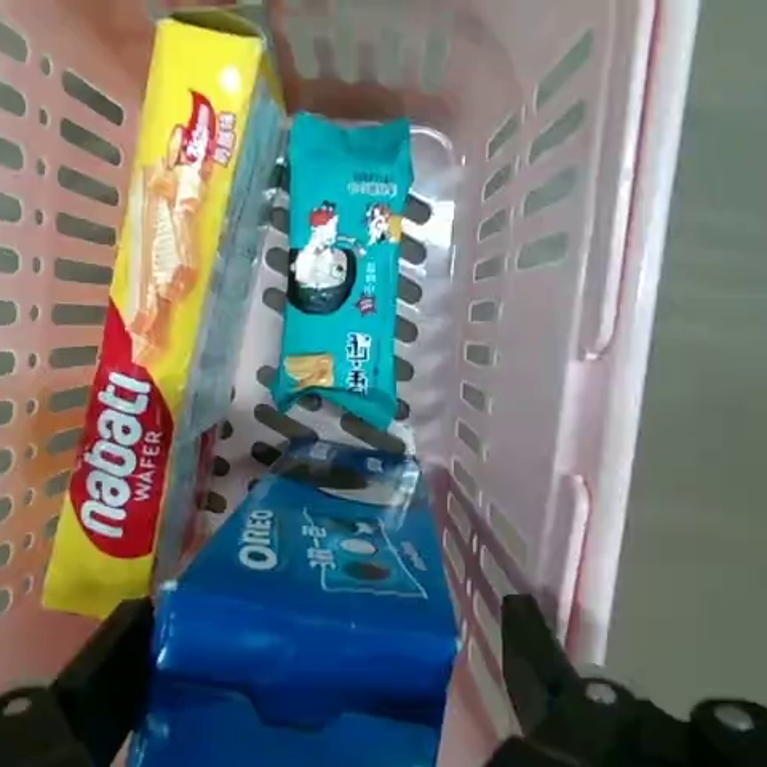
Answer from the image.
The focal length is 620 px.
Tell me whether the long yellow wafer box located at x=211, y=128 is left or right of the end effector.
left
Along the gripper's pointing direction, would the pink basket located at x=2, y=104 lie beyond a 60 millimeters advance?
No.
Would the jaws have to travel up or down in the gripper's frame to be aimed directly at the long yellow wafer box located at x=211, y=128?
up
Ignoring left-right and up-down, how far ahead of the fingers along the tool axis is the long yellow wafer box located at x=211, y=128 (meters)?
0.047
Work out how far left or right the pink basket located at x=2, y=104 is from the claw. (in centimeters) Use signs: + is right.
-10.4
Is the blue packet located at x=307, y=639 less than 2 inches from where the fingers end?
Yes.
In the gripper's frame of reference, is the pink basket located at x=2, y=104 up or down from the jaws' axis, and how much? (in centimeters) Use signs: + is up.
13.7
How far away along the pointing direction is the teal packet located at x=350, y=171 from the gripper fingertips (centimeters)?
10.8
